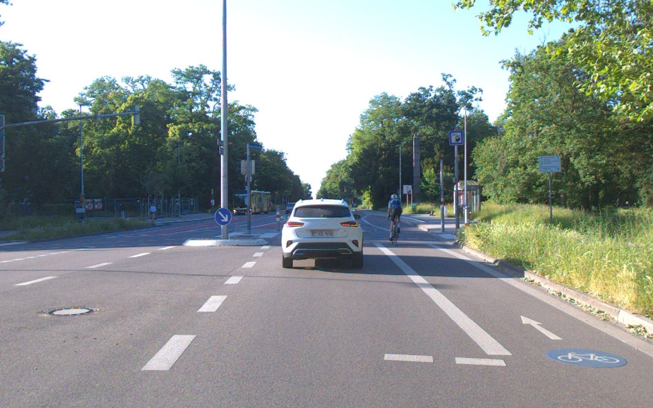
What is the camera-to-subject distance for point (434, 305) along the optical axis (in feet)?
31.0

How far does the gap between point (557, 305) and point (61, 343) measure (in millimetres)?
6623

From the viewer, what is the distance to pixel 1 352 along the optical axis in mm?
6354

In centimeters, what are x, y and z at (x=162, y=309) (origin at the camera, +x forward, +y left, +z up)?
(898, 227, -138)

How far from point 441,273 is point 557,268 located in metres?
2.43

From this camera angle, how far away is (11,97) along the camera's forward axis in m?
51.7

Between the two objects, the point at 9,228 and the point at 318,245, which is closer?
the point at 318,245

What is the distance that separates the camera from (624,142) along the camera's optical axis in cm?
7691

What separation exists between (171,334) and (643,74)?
739 cm

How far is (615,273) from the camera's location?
29.5 ft

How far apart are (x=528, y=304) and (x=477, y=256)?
24.4ft

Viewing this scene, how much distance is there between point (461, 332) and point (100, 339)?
13.3ft

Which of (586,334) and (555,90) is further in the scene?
(555,90)

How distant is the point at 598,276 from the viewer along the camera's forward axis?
387 inches

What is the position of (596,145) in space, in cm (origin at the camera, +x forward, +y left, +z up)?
(7191, -3005, 621)

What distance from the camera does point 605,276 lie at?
9.65 metres

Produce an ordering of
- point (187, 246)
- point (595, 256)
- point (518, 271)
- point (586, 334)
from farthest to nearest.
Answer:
1. point (187, 246)
2. point (518, 271)
3. point (595, 256)
4. point (586, 334)

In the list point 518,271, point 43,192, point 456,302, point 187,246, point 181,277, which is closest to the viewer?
point 456,302

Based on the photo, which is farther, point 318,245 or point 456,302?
point 318,245

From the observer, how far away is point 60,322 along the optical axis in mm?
7891

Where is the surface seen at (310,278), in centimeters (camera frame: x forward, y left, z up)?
(1237, 30, -135)

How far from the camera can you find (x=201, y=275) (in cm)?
1306

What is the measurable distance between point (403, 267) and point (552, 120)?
51.2 m
